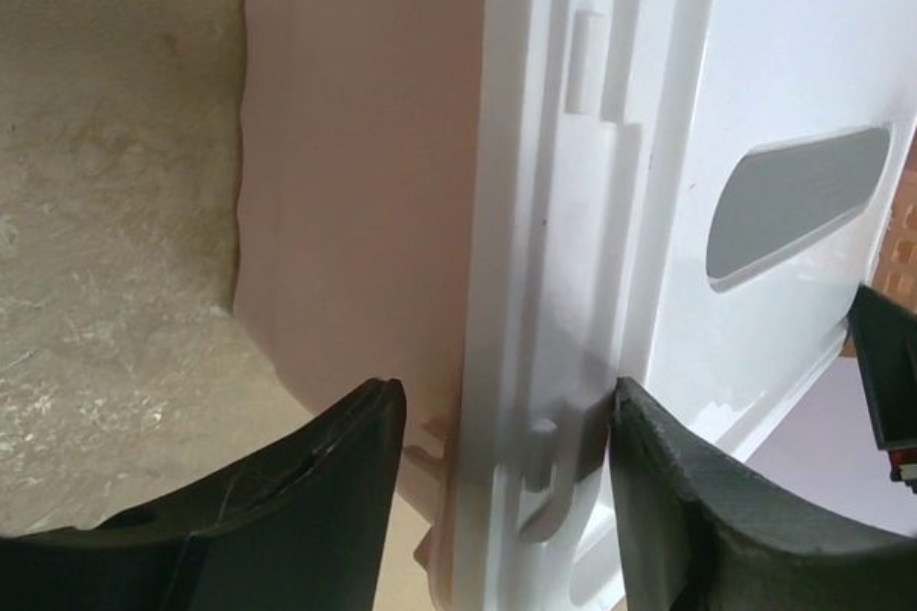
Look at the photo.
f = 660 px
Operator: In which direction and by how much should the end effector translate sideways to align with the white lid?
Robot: Right 3.3 centimetres
